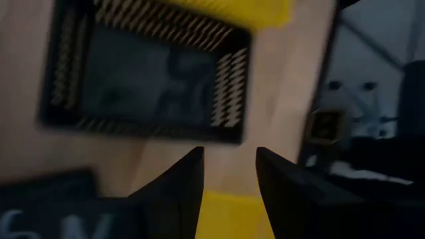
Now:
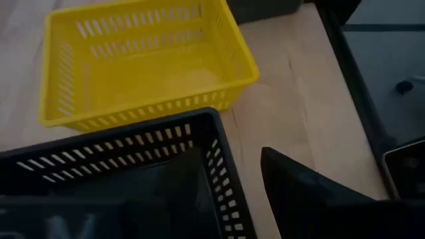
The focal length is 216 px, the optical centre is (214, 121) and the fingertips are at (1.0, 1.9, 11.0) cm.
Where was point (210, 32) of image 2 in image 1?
out of view
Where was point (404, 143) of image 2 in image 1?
[328, 109]
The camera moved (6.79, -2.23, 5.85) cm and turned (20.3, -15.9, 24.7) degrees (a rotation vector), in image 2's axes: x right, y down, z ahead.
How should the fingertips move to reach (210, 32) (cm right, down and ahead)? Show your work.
Match in image 1: out of view, so can't triangulate
Estimated depth ≈ 24.3 cm
Right of the camera = (x - centre x) · depth / focal length = (210 - 214) · 24.3 / 216 = -0.5 cm
Down from the camera = (y - centre y) · depth / focal length = (32 - 121) · 24.3 / 216 = -10.0 cm
Offset = (right, down, depth) - fingertips = (-0.5, -10.0, 24.3) - (1.0, 1.9, 11.0) = (-1.5, -11.9, 13.3) cm
Between the fingers? no
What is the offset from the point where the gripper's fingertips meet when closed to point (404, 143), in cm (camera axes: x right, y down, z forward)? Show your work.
Match in image 1: (328, 109)
Lens distortion: small, but the point shifts too little to triangulate reliably
Estimated depth ≈ 16.6 cm
Right of the camera ≈ 14.8 cm
Down from the camera ≈ 1.7 cm
Offset = (right, down, depth) - fingertips = (14.8, 1.7, 16.6) - (1.0, 1.9, 11.0) = (13.8, -0.2, 5.6) cm
Between the fingers? no
